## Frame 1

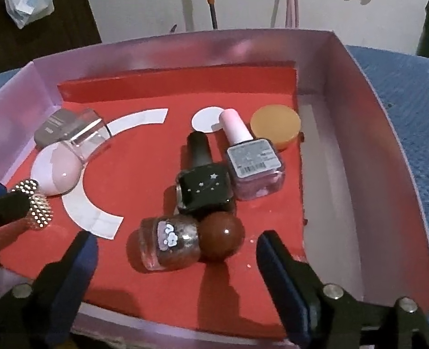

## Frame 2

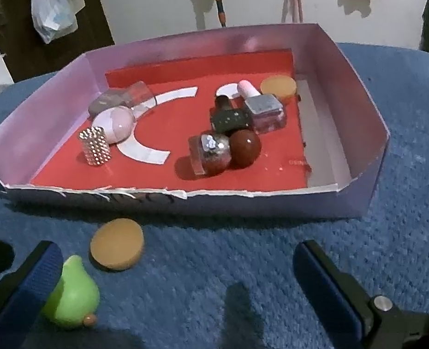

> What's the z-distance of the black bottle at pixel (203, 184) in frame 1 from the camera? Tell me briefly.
Its depth is about 0.170m.
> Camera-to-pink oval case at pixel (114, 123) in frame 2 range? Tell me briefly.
Its depth is about 0.265m.
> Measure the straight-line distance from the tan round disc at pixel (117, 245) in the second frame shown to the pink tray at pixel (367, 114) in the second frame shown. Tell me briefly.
Just about 0.182m.
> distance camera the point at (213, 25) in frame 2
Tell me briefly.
Approximately 1.355m.
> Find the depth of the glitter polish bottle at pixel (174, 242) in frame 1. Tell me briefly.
Somewhere near 0.141m.
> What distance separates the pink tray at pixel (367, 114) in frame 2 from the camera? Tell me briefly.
I'd say 0.160m.
